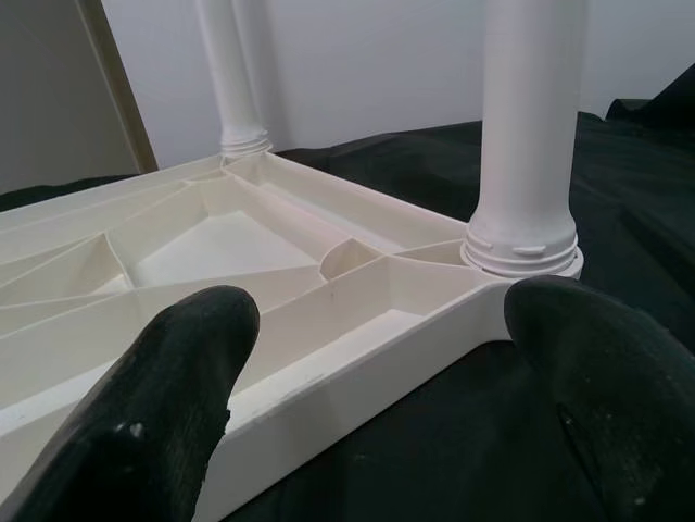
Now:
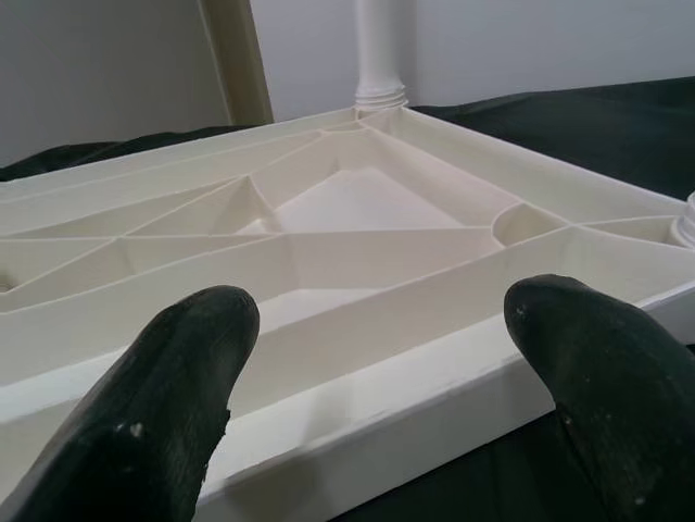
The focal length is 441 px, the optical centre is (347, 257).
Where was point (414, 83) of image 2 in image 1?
[285, 126]
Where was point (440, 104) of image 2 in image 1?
[312, 147]
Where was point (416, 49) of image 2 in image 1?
[283, 96]
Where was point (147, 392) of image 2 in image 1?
on the gripper
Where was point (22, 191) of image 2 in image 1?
out of view
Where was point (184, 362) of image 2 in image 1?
on the gripper
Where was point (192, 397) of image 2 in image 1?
on the gripper
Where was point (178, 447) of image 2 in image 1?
on the gripper
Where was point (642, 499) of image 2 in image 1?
on the gripper
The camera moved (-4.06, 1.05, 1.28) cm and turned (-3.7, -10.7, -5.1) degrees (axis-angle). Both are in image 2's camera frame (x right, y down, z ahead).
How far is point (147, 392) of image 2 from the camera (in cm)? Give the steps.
Match in image 1: it moves with the camera, so can't triangulate
Depth ≈ 6.2 cm
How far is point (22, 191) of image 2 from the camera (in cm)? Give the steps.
Match in image 1: out of view, so can't triangulate
Depth ≈ 35.5 cm
